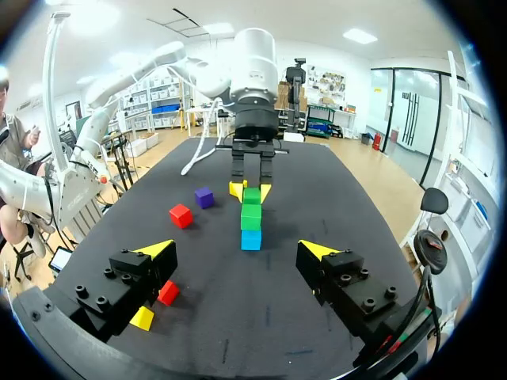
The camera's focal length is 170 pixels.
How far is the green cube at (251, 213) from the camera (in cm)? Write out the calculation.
Real size ~ 3.9 cm
Edges: (251, 204), (251, 229)
Size in the image = 229 - 204 = 25 px
Depth = focal length * real size / size in the image = 170 * 3.9 / 25 = 26.5 cm
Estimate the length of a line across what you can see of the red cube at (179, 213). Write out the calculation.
Real size ~ 4.1 cm
Edges: (175, 206), (187, 225)
Size in the image = sqrt((187 - 175)**2 + (225 - 206)**2) = 22 px
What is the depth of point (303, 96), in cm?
333.1
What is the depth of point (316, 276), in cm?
7.3
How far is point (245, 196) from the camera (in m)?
0.282
